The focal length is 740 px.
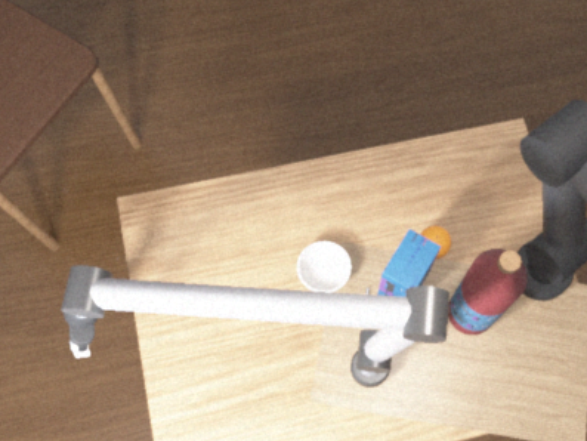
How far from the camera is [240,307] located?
0.915 meters

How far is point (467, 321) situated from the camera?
120.8 centimetres

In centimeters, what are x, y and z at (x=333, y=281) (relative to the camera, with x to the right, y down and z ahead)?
(7.2, 11.1, 132.7)

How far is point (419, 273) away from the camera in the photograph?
117.6cm

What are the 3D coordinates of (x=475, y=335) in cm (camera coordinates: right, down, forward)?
(32.4, 20.5, 128.3)

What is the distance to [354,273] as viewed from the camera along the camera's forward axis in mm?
1336

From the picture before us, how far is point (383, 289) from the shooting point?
1.257m

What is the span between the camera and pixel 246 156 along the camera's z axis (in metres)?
2.273

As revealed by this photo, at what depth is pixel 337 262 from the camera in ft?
4.388

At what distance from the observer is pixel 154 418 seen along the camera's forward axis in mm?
1267

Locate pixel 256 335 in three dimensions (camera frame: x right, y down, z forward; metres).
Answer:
(-0.064, 0.202, 1.307)

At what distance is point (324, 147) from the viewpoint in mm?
2272

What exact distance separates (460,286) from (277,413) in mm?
382

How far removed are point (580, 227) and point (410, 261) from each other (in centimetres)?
27.3
